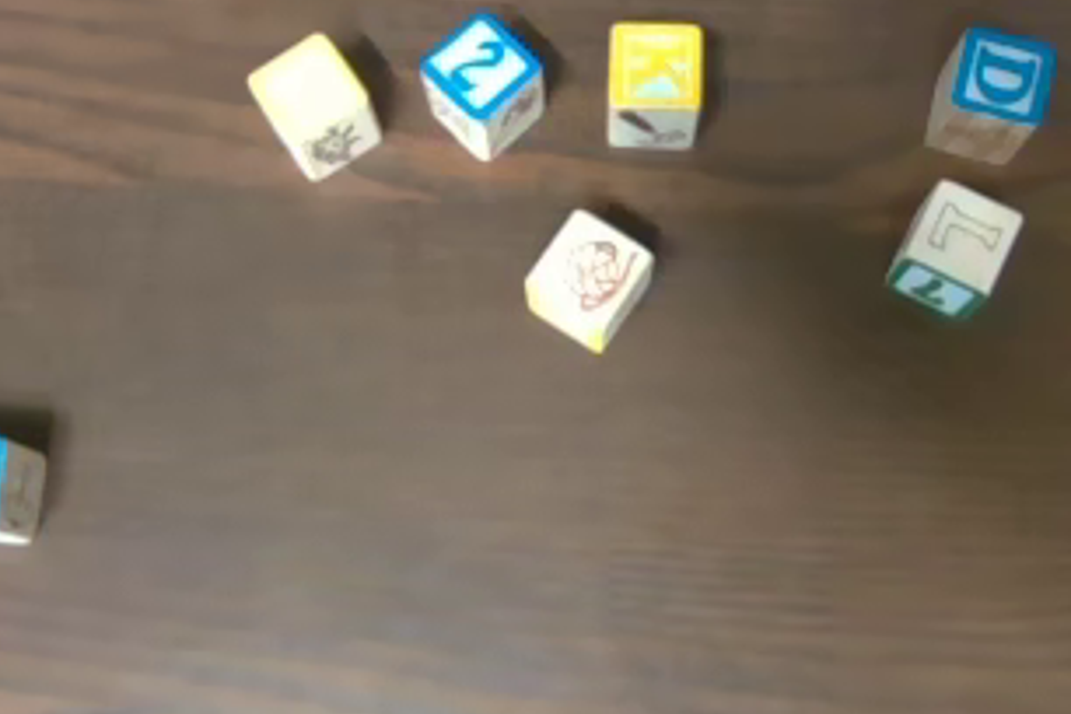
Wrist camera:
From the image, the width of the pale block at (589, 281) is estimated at 32 millimeters.
